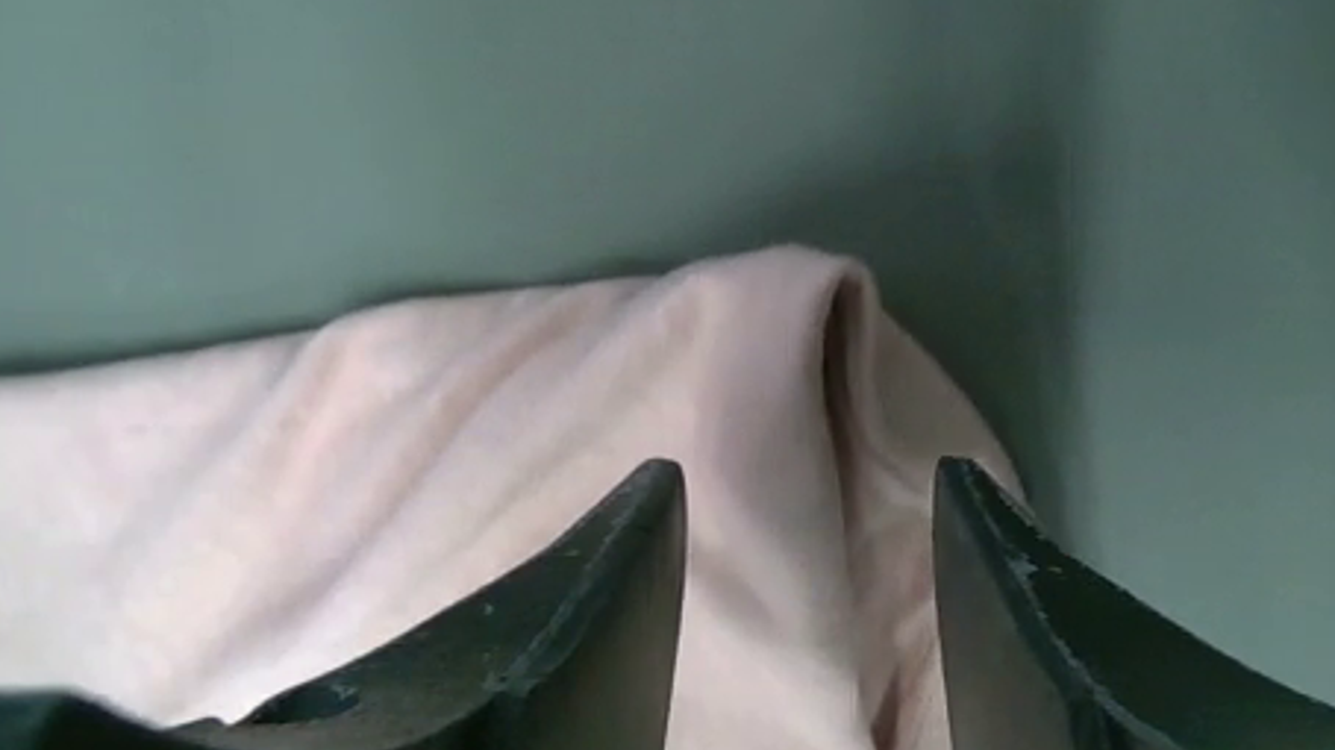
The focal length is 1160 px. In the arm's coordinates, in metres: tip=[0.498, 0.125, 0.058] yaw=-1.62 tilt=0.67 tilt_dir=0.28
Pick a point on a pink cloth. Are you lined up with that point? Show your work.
Pink cloth: at (172, 536)
Spot straight below the gripper: (851, 421)
Error right in the picture ≈ -0.133 m
Error up in the picture ≈ -0.037 m
Picture right, in the arm's axes = (cos(yaw), sin(yaw)) = (cos(-1.62), sin(-1.62)) = (-0.049, -0.999)
Picture up, in the arm's axes = (-sin(yaw), cos(yaw)) = (0.999, -0.049)
Move = error right × picture right + error up × picture up = -0.133 × (-0.049, -0.999) + (-0.037) × (0.999, -0.049) = (-0.030, 0.135) m
Target = tip + move = (0.498, 0.125) + (-0.030, 0.135) = (0.468, 0.260) m
Length of the move = √((-0.030)² + 0.135²) = 0.138 m
Lined up (within 0.02 m)? 0.138 ≥ 0.02, so no
